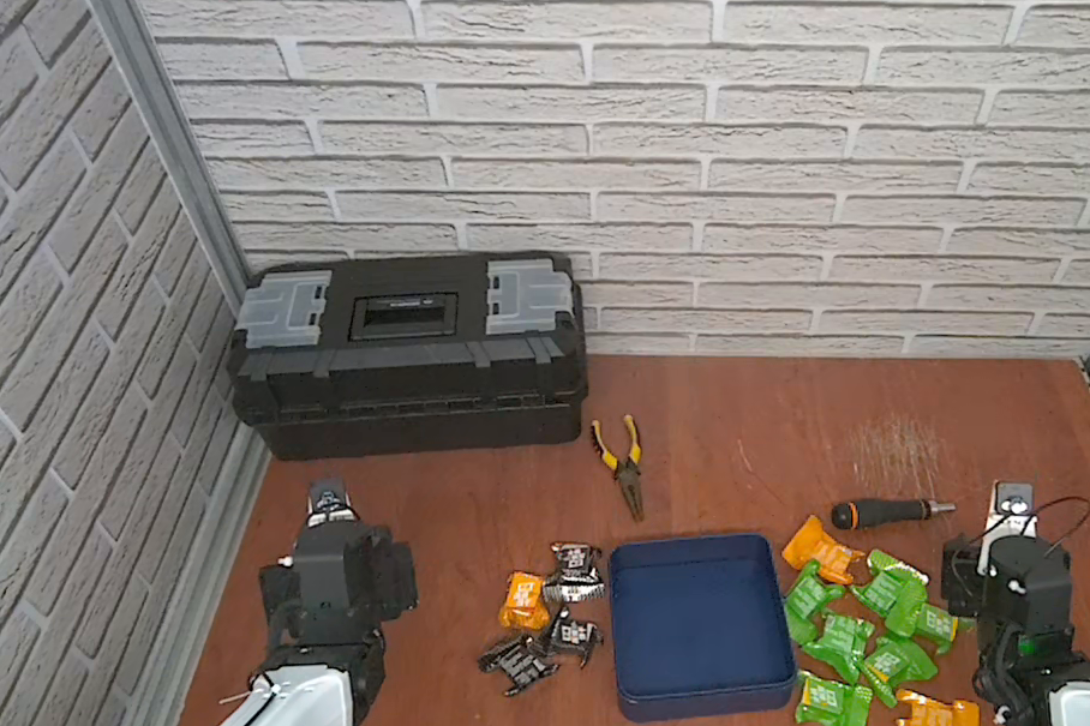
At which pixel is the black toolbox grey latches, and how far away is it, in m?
(430, 351), 0.999 m
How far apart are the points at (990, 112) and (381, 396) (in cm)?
77.5
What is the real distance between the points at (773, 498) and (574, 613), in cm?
29.3
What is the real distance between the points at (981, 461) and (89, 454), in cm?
102.2
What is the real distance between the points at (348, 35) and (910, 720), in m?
0.924
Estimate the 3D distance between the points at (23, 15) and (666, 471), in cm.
78.6
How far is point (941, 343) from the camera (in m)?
1.261
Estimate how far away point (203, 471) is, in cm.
109.3
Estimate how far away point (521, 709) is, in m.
0.914
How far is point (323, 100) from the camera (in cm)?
97.3
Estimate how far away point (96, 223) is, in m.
0.872
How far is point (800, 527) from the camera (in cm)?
103.7
